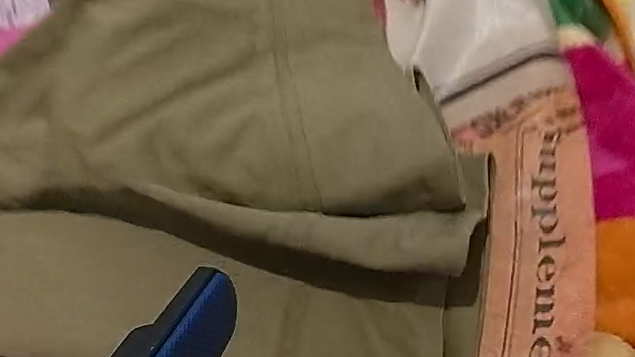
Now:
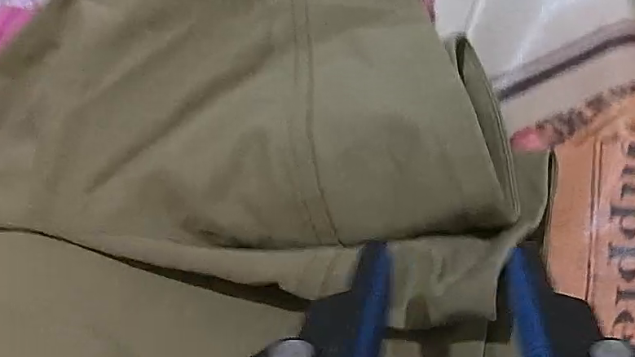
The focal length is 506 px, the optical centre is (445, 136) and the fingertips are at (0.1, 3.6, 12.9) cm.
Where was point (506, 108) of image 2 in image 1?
[446, 111]
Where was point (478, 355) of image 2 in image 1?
[441, 292]
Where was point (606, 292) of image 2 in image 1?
[531, 242]
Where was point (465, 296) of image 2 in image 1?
[430, 252]
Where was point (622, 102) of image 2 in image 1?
[539, 102]
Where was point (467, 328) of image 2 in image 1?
[432, 275]
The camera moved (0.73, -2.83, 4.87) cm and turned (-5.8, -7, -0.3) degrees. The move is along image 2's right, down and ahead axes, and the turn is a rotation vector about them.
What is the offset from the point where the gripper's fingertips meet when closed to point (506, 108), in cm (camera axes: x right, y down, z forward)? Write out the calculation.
Same point in image 1: (446, 111)
Lens distortion: small
Without the rotation = (446, 111) rotated by (5.8, 7, 0.3) degrees = (509, 59)
Parallax in y = 59 − 108 = -49 px
Pixels from centre = 59 − 136 = -77 px
Depth = (focal length × move down − pixels from centre × move ahead) / parallax = (506 × (-2.83) − (-77) × 4.87) / (-49) = (-1431.98 − (-374.99)) / (-49) = -1056.99 / (-49) = 21.6 cm
Right of the camera = (x − centre x) × depth / focal length = (506 − 445) × 21.6 / 506 = 2.6 cm
Down from the camera = (y − centre y) × depth / focal length = (108 − 136) × 21.6 / 506 = -1.2 cm
Offset = (right, down, depth) − fingertips = (2.6, -1.2, 21.6) − (0.1, 3.6, 12.9) = (2.5, -4.8, 8.7) cm
Is that point where the fingertips would close? no
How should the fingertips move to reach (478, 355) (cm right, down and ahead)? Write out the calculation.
Same point in image 1: (441, 292)
Lens distortion: too large to triangulate
Depth ≈ 15.2 cm
Right of the camera ≈ 1.0 cm
Down from the camera ≈ 7.1 cm
Offset = (right, down, depth) − fingertips = (1.0, 7.1, 15.2) − (0.1, 3.6, 12.9) = (0.9, 3.5, 2.3) cm
Is that point where the fingertips would close? no
